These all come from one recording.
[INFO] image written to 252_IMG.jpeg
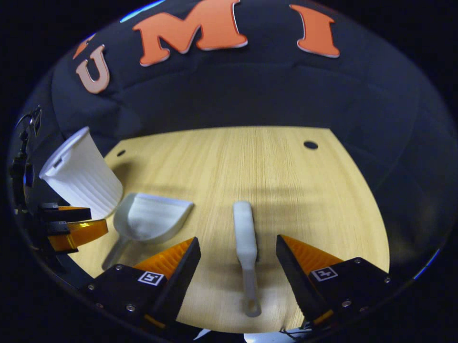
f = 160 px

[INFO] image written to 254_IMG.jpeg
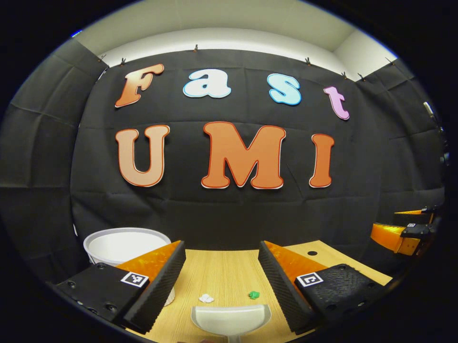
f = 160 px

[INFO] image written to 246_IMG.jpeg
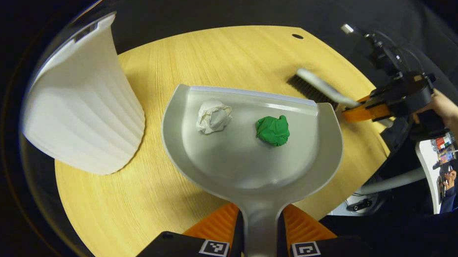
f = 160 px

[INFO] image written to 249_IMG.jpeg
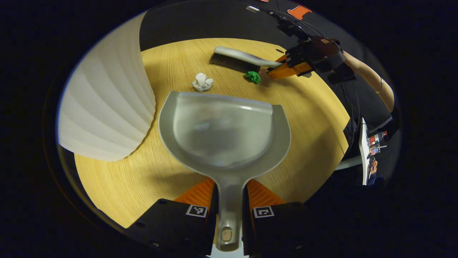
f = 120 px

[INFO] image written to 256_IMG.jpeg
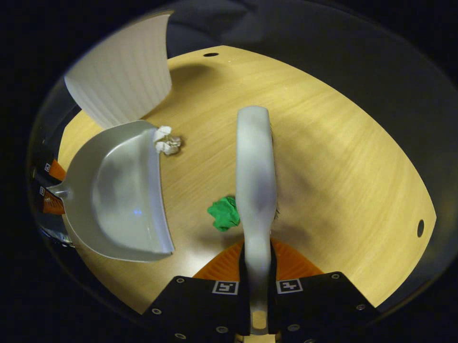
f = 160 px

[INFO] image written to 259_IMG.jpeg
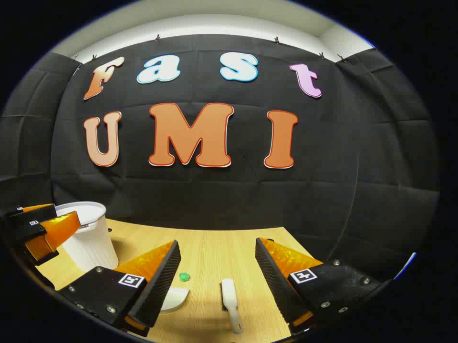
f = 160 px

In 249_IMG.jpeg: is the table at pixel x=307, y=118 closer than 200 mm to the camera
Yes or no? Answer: No
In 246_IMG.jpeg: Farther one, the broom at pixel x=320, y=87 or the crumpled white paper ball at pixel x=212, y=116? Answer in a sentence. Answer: Comparing the crumpled white paper ball at pixel x=212, y=116 and the broom at pixel x=320, y=87, the more distant object is the broom.
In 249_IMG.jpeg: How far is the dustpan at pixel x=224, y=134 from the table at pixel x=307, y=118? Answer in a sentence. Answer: The Euclidean distance from the dustpan at pixel x=224, y=134 to the table at pixel x=307, y=118 measures 234 mm.
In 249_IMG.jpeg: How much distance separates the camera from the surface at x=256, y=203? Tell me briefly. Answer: The surface at x=256, y=203 sits 78 mm from the camera.
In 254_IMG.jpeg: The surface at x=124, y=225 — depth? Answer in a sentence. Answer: Along the camera's viewing axis, the surface at x=124, y=225 is 611 mm out.
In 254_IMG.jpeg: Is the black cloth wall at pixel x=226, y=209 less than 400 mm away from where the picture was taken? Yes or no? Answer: No
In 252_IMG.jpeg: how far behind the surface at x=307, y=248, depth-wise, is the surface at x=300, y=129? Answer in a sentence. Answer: The depth gap between the surface at x=307, y=248 and the farther surface at x=300, y=129 is 363 mm.
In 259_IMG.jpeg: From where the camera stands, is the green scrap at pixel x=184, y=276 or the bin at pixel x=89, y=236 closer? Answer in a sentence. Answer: Comparing the green scrap at pixel x=184, y=276 with the bin at pixel x=89, y=236, the nearer to the camera is the bin.
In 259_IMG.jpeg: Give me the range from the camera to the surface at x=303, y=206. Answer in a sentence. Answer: The z-distance from the camera to the surface at x=303, y=206 is 741 mm.
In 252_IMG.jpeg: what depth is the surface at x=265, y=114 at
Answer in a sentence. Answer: The surface at x=265, y=114 has a depth from the camera of 433 mm.
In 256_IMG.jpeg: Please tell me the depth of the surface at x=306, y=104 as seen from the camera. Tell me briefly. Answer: The depth of the surface at x=306, y=104 is 227 mm.
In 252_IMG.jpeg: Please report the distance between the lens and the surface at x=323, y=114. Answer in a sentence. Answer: The distance from the camera to the surface at x=323, y=114 comes out to 388 mm.
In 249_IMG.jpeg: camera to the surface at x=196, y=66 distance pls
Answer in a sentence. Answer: Looking through the camera, the surface at x=196, y=66 is about 262 mm away.
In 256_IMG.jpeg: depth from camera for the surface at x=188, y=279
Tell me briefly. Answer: The scene depth at the surface at x=188, y=279 is 71 mm.
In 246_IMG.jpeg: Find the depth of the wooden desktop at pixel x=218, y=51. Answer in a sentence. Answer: Seen from the camera, the wooden desktop at pixel x=218, y=51 lies at a depth of 388 mm.
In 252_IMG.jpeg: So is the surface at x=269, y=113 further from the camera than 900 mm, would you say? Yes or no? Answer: No
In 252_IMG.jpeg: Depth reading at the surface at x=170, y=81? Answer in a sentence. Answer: From the lens, the surface at x=170, y=81 is about 353 mm away.
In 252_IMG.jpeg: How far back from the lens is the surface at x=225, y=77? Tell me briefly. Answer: The depth of the surface at x=225, y=77 is 340 mm.
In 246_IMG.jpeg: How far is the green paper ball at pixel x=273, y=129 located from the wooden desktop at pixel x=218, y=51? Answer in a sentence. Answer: The real-world distance between the green paper ball at pixel x=273, y=129 and the wooden desktop at pixel x=218, y=51 is approximately 338 mm.
